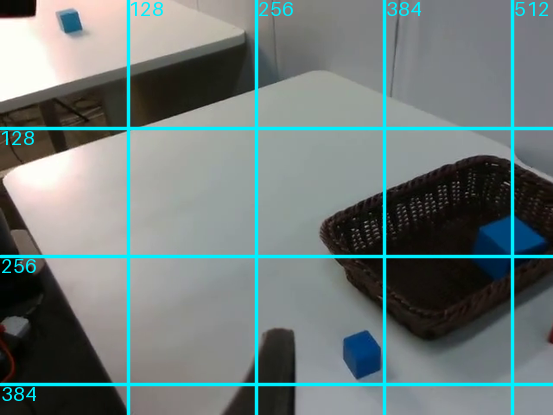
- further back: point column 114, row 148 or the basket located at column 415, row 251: point column 114, row 148
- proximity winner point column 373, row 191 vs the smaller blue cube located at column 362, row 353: the smaller blue cube located at column 362, row 353
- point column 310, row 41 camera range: 117.0 centimeters
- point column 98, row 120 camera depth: 267.4 centimeters
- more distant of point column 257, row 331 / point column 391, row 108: point column 391, row 108
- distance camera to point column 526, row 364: 52.8 centimeters
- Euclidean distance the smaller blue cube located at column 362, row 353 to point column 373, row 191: 32.9 centimeters
